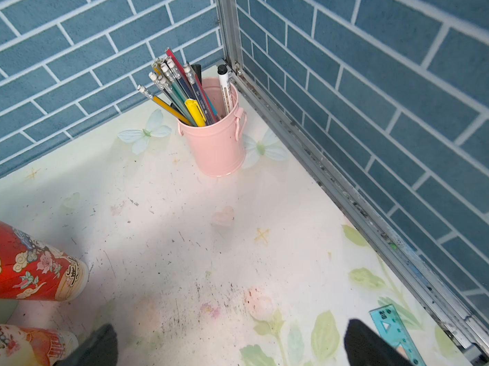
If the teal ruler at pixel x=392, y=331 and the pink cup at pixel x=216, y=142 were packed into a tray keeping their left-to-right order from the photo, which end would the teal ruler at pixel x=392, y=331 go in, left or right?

right

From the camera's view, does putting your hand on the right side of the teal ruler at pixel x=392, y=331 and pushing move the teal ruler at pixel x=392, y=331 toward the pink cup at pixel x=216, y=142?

yes

